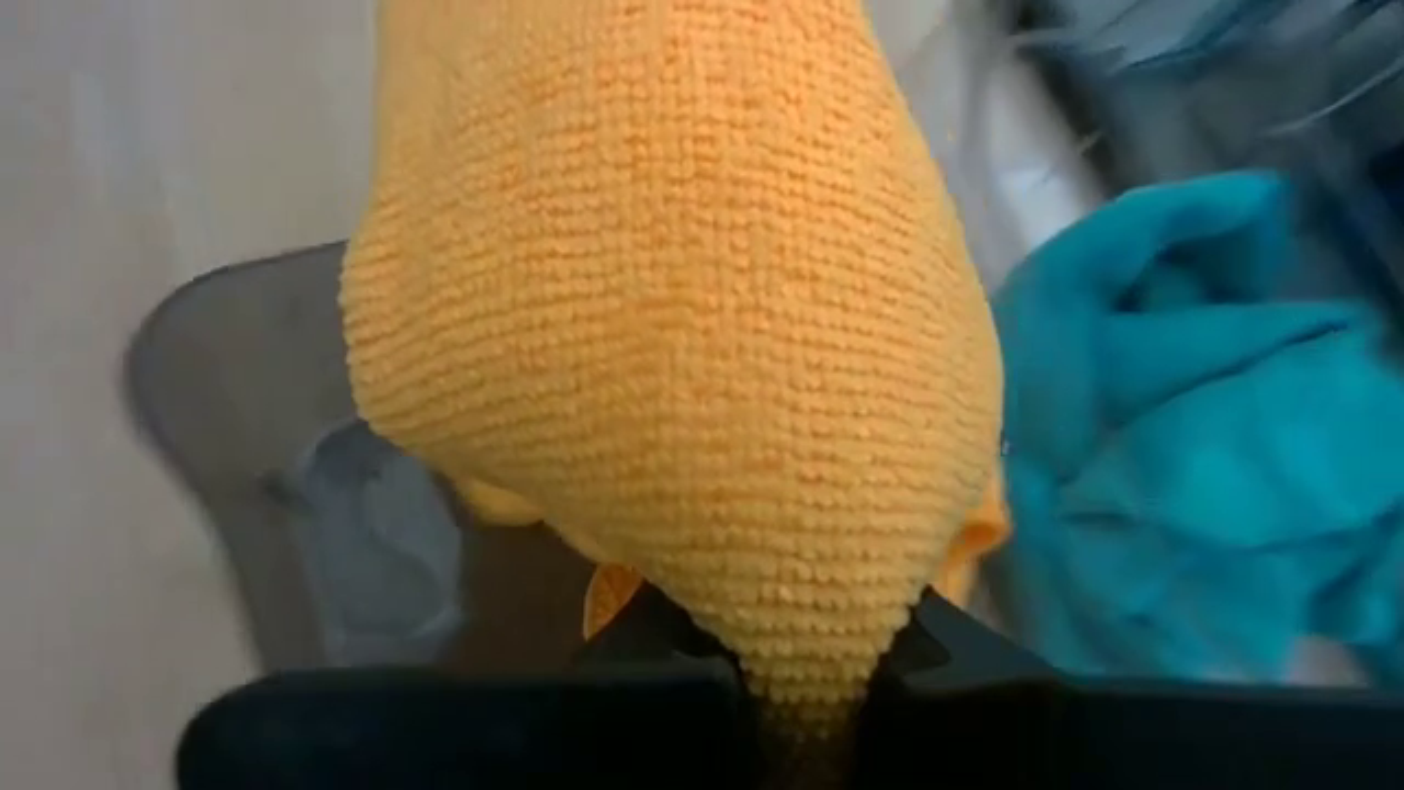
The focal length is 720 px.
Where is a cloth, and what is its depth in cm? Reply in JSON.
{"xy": [683, 330], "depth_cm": 7.0}
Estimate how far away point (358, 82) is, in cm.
24.3
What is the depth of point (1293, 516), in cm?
21.2
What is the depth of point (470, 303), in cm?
7.6
